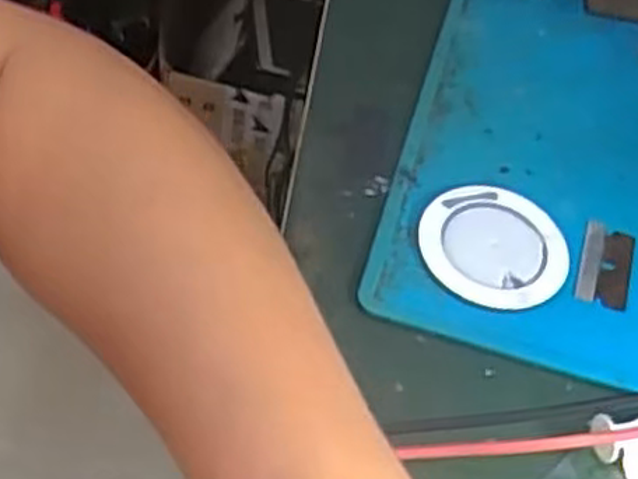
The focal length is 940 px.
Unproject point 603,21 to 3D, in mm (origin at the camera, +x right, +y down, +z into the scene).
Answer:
(138, -105, 452)

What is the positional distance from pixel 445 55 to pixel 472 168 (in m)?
0.065

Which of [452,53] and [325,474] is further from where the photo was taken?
[452,53]

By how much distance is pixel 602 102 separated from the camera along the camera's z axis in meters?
0.408

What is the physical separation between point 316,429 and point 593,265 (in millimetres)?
181

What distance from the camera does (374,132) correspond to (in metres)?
0.390

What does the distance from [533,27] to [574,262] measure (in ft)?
0.451

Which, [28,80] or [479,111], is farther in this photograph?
[479,111]

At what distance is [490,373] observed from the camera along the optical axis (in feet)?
1.076

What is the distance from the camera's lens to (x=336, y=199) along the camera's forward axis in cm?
36.8

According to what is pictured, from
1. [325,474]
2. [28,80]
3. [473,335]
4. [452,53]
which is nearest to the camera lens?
[325,474]

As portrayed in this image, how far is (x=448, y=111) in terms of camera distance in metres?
0.401

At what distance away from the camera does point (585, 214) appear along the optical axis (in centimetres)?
37.0

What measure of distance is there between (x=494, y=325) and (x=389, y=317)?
0.123ft

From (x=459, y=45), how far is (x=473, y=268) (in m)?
0.129

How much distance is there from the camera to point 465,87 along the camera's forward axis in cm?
41.2

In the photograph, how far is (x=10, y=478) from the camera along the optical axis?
1061mm

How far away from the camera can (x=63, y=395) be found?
115.2cm

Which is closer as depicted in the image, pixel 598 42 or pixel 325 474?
pixel 325 474

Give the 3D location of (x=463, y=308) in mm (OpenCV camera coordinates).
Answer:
(52, 25, 338)

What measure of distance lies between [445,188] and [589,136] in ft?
0.233

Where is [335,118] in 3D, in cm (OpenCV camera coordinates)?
(0.7, -5.1, 39.6)

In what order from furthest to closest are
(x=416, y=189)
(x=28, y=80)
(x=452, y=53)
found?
(x=452, y=53) → (x=416, y=189) → (x=28, y=80)
